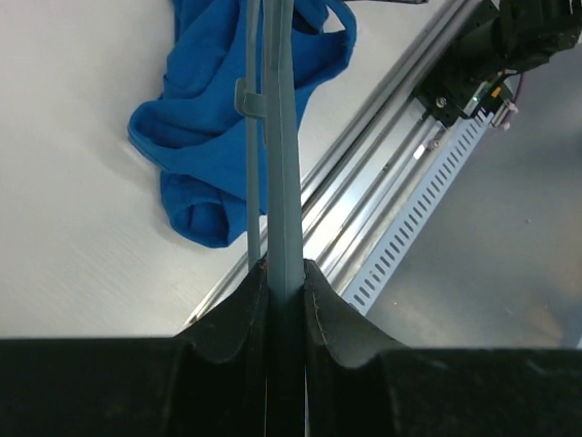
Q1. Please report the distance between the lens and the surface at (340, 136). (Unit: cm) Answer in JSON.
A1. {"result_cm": 45}

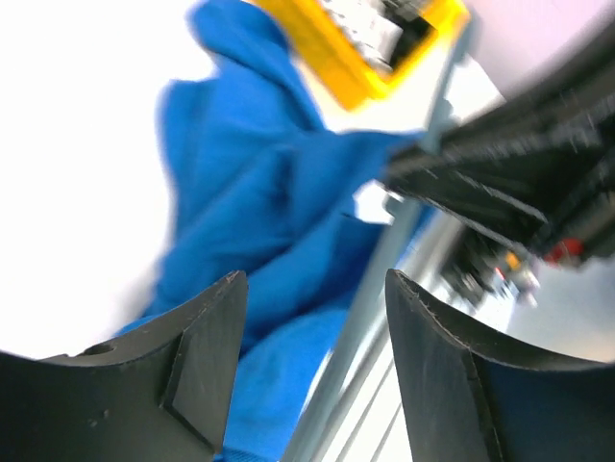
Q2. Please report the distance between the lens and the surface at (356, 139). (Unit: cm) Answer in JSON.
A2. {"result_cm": 25}

